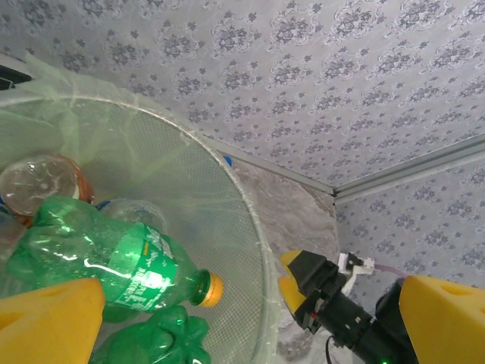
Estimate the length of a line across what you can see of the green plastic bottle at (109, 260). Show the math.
True span ≈ 15.6 cm
Edge pixels: (26, 233), (220, 297)
Span in pixels = sqrt((220 - 26)^2 + (297 - 233)^2) = 204 px
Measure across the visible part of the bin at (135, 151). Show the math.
True span ≈ 24.6 cm
Edge pixels: (24, 83), (277, 312)
Span in pixels = sqrt((277 - 24)^2 + (312 - 83)^2) = 341 px
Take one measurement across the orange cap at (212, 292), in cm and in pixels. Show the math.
True span ≈ 2.7 cm
Edge pixels: (208, 307), (218, 276)
Span in pixels = sqrt((218 - 208)^2 + (307 - 276)^2) = 33 px
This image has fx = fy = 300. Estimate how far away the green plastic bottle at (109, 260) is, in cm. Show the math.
Depth = focal length * true span / span in pixels = 300 * 15.6 / 204 = 22.9 cm
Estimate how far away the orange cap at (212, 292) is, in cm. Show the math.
Depth = focal length * true span / span in pixels = 300 * 2.7 / 33 = 24.5 cm
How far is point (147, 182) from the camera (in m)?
0.32
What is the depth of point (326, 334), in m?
0.69
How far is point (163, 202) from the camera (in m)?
0.34
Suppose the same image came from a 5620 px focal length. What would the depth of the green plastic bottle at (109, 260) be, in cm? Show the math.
Depth = focal length * true span / span in pixels = 5620 * 15.6 / 204 = 429.8 cm
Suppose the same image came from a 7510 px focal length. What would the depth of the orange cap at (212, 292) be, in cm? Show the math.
Depth = focal length * true span / span in pixels = 7510 * 2.7 / 33 = 614.5 cm
